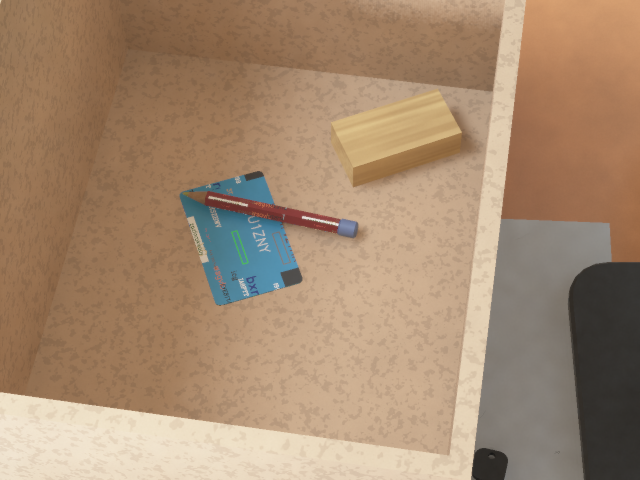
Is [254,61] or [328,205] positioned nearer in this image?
[328,205]

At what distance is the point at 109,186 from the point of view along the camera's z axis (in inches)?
36.72

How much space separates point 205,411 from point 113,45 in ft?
0.831

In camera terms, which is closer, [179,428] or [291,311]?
[179,428]

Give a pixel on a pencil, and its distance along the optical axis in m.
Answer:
(276, 213), 0.909 m

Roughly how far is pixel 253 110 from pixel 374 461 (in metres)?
0.413

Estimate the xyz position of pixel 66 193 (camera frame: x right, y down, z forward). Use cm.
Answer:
(-15.0, -2.7, 88.8)

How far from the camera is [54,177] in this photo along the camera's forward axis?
2.818ft

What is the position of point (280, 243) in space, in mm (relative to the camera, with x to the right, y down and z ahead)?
(-24, 2, 907)

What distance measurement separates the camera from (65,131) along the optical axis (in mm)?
869

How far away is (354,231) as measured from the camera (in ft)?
2.958

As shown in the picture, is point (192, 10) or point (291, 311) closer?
point (291, 311)

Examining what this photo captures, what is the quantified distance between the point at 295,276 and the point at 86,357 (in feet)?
0.431

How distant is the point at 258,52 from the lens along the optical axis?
975 millimetres

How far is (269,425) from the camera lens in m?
0.842

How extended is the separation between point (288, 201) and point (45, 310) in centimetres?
16.2

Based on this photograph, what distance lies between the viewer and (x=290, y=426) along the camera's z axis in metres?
0.841

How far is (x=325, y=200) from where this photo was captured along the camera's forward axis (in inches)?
36.41
